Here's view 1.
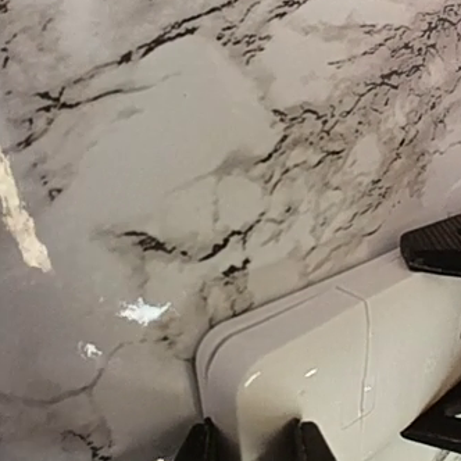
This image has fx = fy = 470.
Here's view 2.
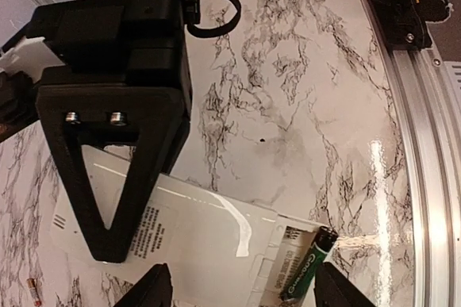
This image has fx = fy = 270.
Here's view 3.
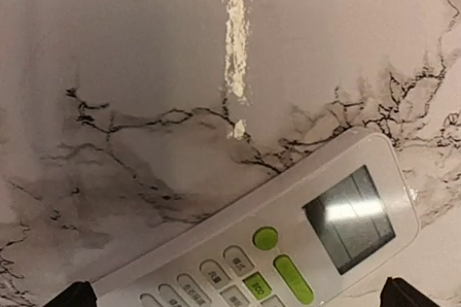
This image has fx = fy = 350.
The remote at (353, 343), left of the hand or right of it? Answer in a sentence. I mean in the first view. I'd say right.
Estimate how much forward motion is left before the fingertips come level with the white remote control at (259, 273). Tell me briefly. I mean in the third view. 0.8 in more.
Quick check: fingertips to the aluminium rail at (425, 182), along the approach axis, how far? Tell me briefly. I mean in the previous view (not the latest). Approx. 5.0 in.
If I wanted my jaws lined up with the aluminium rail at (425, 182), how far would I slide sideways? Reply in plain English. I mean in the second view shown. 7.4 in to the right to line up with the aluminium rail at (425, 182).
